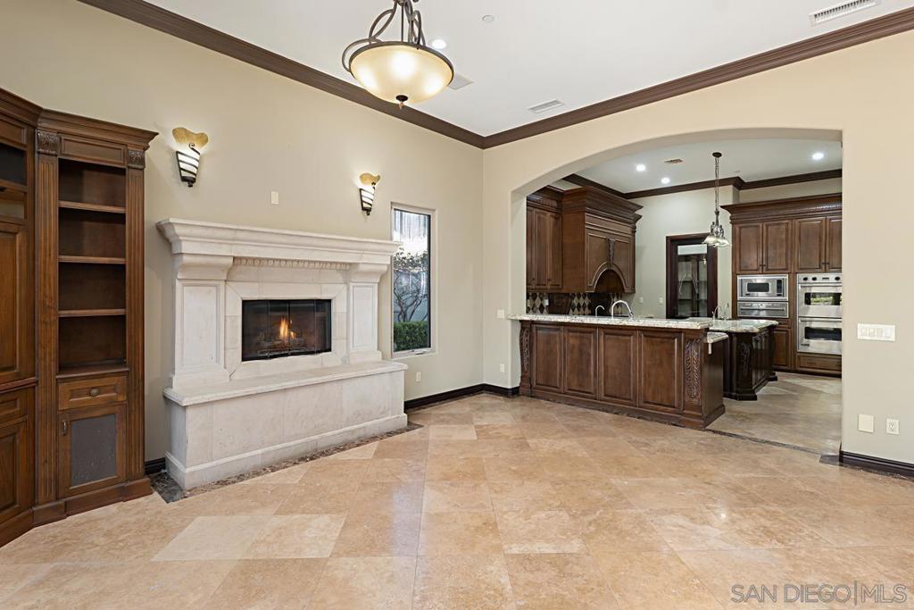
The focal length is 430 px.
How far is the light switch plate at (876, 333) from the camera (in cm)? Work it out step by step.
Opposite edges: (856, 331), (895, 333)
Actual span: about 30.6 cm
Apparent span = sqrt((895 - 856)^2 + (333 - 331)^2) = 39 px
Depth = focal length * actual span / apparent span = 430 * 30.6 / 39 = 337.4 cm
